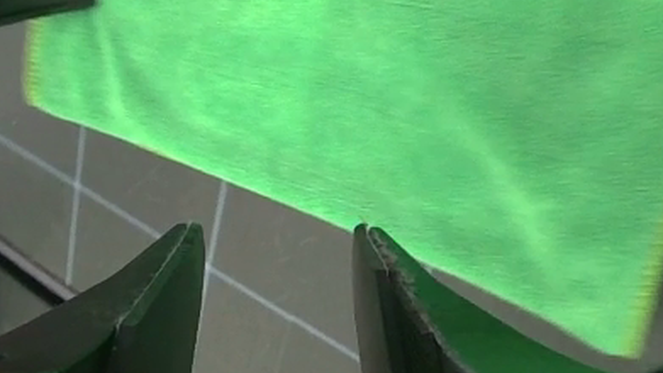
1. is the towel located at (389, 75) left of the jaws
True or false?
false
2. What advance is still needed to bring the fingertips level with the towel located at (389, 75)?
about 100 millimeters
